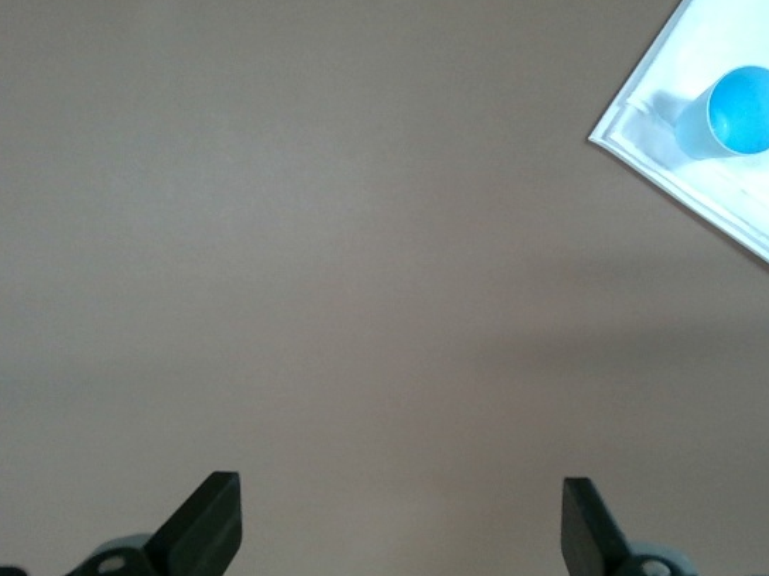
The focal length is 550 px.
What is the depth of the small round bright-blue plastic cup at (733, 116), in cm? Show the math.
True span ≈ 7.9 cm
Opposite edges: (709, 87), (761, 150)
Apparent span = √((761 − 709)² + (150 − 87)²) = 82 px
Depth = focal length × true span ÷ apparent span = 550 × 7.9 ÷ 82 = 53.0 cm
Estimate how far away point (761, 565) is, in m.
0.605
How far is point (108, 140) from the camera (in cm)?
54.3
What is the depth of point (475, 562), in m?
0.594
